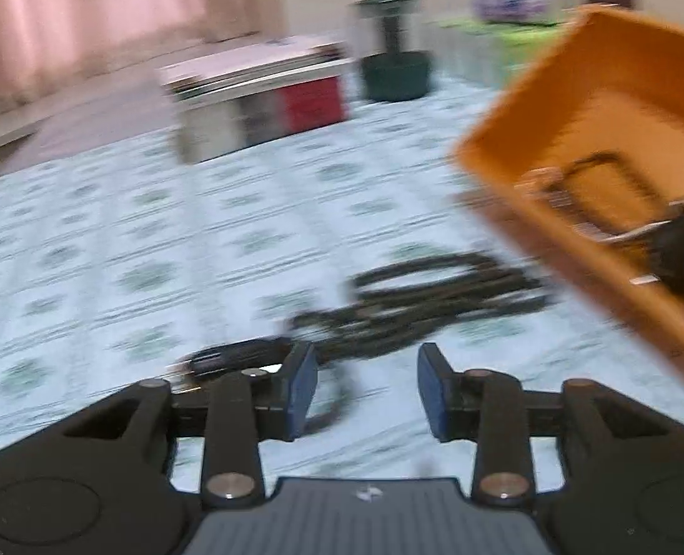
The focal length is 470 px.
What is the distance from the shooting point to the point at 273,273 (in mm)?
331

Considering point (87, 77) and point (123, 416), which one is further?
point (87, 77)

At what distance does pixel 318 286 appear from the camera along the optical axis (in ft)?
1.027

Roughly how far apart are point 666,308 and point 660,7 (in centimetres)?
162.6

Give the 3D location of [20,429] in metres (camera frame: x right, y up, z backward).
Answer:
(-0.199, -0.098, -0.226)

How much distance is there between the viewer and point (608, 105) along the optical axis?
336 millimetres

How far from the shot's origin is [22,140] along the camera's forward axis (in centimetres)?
118.1

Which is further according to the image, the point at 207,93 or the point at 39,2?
the point at 39,2

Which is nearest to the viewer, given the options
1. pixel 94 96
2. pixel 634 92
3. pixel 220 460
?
pixel 220 460

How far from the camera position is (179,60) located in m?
1.554

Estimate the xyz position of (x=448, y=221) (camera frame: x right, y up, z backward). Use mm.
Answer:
(83, 43, -356)

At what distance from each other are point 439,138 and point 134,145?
18.60 inches

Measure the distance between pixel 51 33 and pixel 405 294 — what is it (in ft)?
6.908

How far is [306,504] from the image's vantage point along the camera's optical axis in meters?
0.060

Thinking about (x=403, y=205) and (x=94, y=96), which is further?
(x=94, y=96)

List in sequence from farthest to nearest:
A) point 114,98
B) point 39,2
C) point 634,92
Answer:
point 39,2 > point 114,98 > point 634,92

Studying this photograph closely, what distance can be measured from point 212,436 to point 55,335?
0.294 metres

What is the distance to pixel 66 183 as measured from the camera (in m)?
0.564

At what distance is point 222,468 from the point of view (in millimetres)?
67

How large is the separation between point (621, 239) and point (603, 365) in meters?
0.091

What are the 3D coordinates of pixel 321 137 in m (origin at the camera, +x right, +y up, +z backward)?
(-0.026, 0.170, -0.546)

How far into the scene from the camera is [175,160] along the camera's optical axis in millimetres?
571

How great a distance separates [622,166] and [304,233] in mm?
261
